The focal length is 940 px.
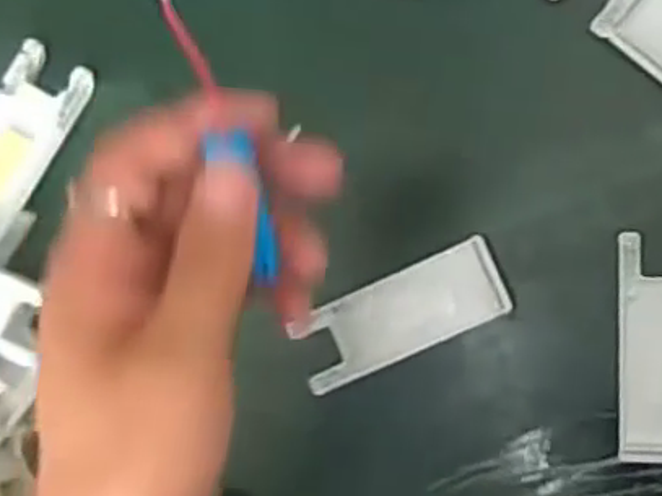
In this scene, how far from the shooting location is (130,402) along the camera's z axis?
26.6 cm

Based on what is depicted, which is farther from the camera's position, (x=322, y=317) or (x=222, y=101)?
(x=322, y=317)

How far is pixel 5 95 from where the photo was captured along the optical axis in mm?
512

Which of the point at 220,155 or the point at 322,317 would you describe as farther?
the point at 322,317

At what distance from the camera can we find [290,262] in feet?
1.009

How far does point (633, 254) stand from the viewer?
421 millimetres

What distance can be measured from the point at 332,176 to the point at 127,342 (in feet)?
0.265

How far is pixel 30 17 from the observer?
0.513 metres

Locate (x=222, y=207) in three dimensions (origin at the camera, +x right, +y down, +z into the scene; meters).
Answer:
(-0.031, -0.012, 0.280)

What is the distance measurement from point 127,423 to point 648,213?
256mm

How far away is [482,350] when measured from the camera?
1.522 feet

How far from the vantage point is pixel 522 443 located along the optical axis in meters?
0.452

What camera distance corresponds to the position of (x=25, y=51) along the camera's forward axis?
0.511 metres

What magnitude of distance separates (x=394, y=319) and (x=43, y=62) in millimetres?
228

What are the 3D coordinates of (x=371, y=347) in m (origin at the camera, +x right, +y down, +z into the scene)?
(0.020, 0.048, 0.457)

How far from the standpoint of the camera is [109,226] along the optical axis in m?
0.287

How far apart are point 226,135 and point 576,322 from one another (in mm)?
226

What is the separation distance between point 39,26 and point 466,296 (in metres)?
0.260

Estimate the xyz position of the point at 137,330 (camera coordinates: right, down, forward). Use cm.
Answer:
(-5.3, 2.3, 27.4)

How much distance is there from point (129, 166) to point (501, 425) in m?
0.248
